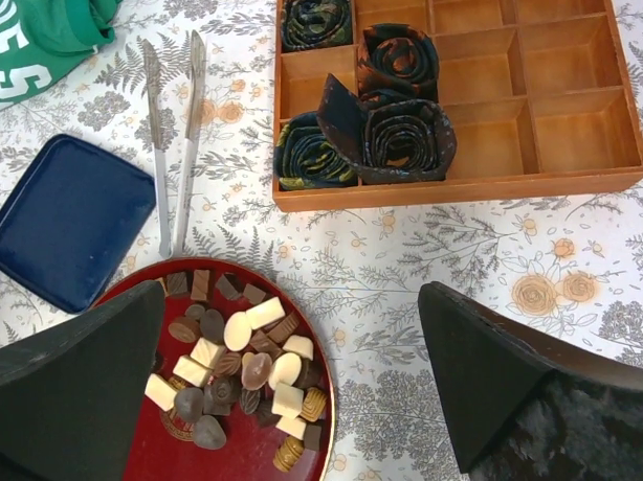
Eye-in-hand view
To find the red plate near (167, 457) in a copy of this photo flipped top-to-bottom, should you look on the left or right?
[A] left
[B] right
[A] left

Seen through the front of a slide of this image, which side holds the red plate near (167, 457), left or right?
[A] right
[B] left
[B] left

